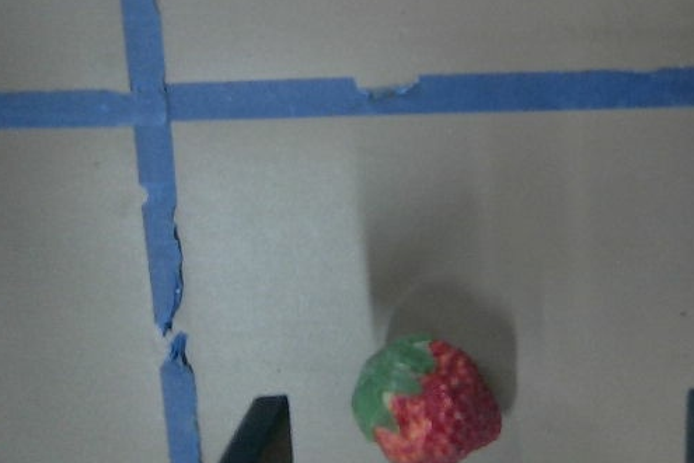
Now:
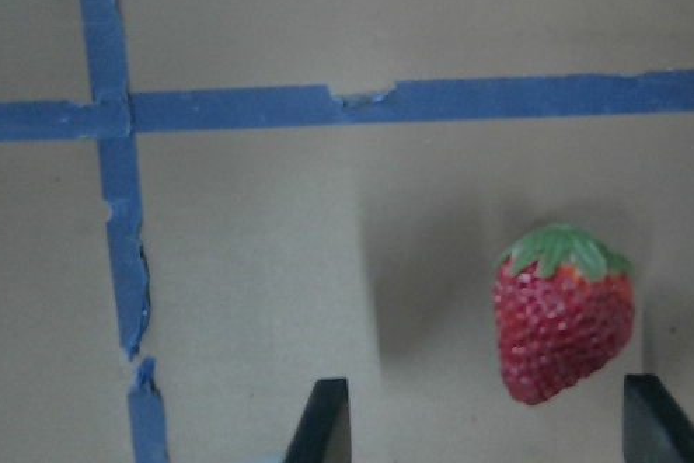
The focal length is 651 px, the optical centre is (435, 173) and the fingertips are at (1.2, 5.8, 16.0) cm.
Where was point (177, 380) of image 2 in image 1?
[208, 355]
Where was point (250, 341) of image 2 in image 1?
[277, 319]
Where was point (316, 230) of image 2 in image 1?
[341, 215]
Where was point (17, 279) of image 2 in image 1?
[57, 258]
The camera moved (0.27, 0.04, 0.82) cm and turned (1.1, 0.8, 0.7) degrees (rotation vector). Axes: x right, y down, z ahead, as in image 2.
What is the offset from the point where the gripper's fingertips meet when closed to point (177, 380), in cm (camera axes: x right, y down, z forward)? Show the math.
Same point in image 1: (208, 355)
Lens distortion: small
Without the rotation = (208, 355) rotated by (-1.1, -0.8, -0.7) degrees = (199, 372)
Shift in x = 199 - 177 = 22 px
Pixels from centre = 199 - 435 = -236 px
Depth = (focal length * move right - pixels from centre * move ahead) / shift = (651 * 0.27 - (-236) * 0.82) / 22 = (175.77 - (-193.52)) / 22 = 369.29 / 22 = 16.8 cm
Right of the camera = (x - centre x) * depth / focal length = (177 - 435) * 16.8 / 651 = -6.7 cm
Down from the camera = (y - centre y) * depth / focal length = (380 - 173) * 16.8 / 651 = 5.3 cm
From the fingertips = (right, down, depth) - fingertips = (-6.7, 5.3, 16.8) - (1.2, 5.8, 16.0) = (-7.9, -0.5, 0.8) cm
Between the fingers? no
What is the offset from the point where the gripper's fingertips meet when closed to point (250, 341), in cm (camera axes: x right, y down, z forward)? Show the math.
Same point in image 1: (277, 319)
Lens distortion: small
Without the rotation = (277, 319) rotated by (-1.1, -0.8, -0.7) degrees = (268, 335)
Shift in x = 268 - 250 = 18 px
Pixels from centre = 268 - 435 = -167 px
Depth = (focal length * move right - pixels from centre * move ahead) / shift = (651 * 0.27 - (-167) * 0.82) / 18 = (175.77 - (-136.94)) / 18 = 312.71 / 18 = 17.4 cm
Right of the camera = (x - centre x) * depth / focal length = (250 - 435) * 17.4 / 651 = -4.9 cm
Down from the camera = (y - centre y) * depth / focal length = (341 - 173) * 17.4 / 651 = 4.5 cm
From the fingertips = (right, down, depth) - fingertips = (-4.9, 4.5, 17.4) - (1.2, 5.8, 16.0) = (-6.1, -1.3, 1.4) cm
Between the fingers? no
